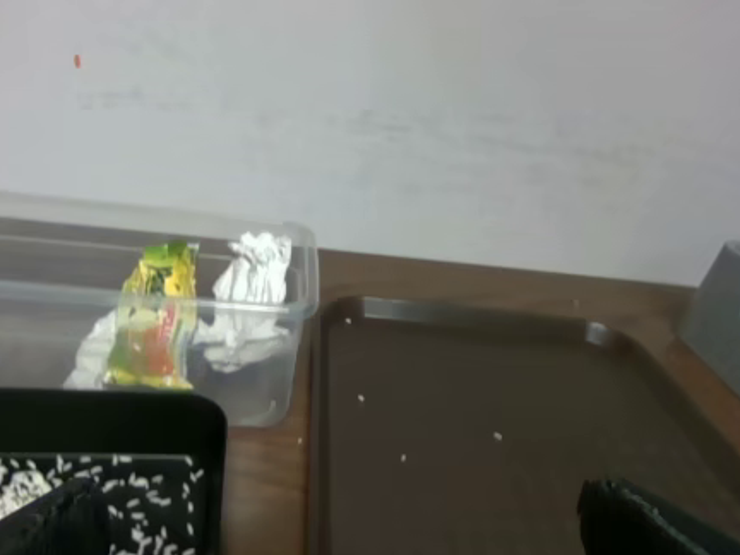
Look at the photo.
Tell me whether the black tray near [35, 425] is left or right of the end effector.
left

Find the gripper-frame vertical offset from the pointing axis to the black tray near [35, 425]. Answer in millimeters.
down 126 millimeters

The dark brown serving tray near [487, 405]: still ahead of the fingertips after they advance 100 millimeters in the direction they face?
yes

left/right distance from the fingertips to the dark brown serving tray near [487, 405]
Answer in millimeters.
right 109 millimeters

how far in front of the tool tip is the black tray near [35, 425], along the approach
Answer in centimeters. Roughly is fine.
18 centimeters

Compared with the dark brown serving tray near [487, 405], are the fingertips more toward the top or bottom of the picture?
bottom

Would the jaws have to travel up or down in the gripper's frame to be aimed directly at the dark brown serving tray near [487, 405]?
down

